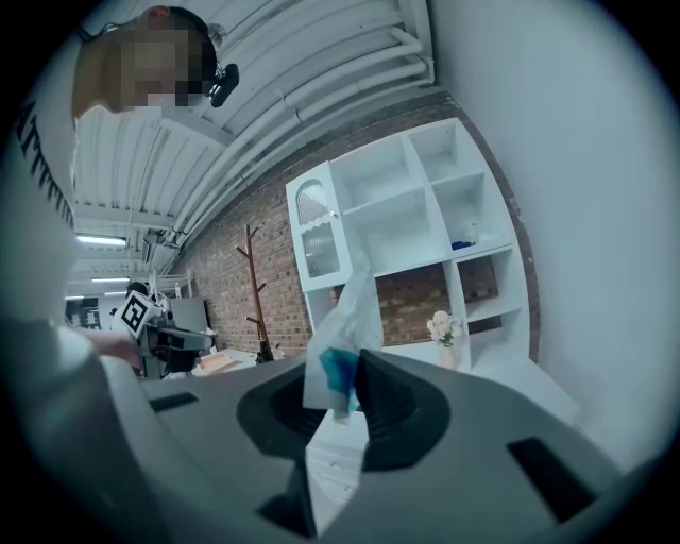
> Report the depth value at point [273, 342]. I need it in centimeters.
134.3 centimeters
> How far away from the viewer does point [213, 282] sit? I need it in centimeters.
179.6 centimeters
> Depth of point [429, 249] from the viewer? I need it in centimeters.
80.0 centimeters
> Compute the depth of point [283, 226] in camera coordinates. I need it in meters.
1.286 meters
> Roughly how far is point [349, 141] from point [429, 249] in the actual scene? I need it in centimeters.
102.5 centimeters
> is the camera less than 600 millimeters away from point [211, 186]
No
